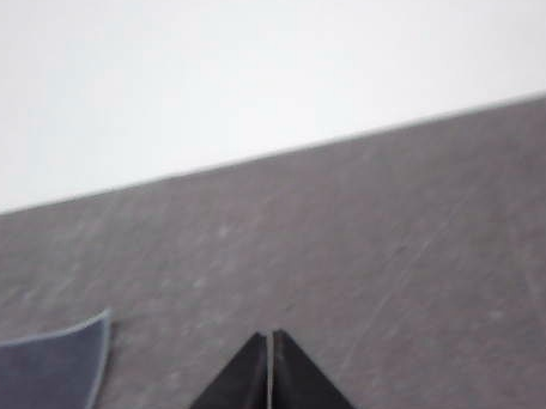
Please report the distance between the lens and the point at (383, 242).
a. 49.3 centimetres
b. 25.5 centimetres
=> a
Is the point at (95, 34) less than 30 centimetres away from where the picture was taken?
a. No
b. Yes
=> a
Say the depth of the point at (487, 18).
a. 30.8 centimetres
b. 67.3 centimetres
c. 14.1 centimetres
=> b
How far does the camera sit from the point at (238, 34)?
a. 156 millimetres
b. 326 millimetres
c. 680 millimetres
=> c
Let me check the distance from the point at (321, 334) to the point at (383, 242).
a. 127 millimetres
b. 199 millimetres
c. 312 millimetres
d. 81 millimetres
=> a
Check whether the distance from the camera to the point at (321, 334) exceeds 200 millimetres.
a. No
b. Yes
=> b
